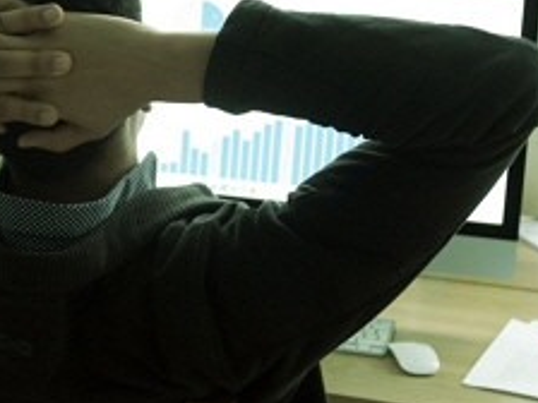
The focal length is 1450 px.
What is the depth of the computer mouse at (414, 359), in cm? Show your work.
Edge pixels: (393, 358), (439, 359)
True span: about 5.8 cm
Span in the image = sqrt((439 - 393)^2 + (359 - 358)^2) = 46 px
Depth = focal length * true span / span in the image = 1450 * 5.8 / 46 = 182.8 cm
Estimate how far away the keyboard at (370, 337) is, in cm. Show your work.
Edge pixels: (338, 347), (390, 346)
True span: about 6.6 cm
Span in the image = sqrt((390 - 338)^2 + (347 - 346)^2) = 52 px
Depth = focal length * true span / span in the image = 1450 * 6.6 / 52 = 184.0 cm
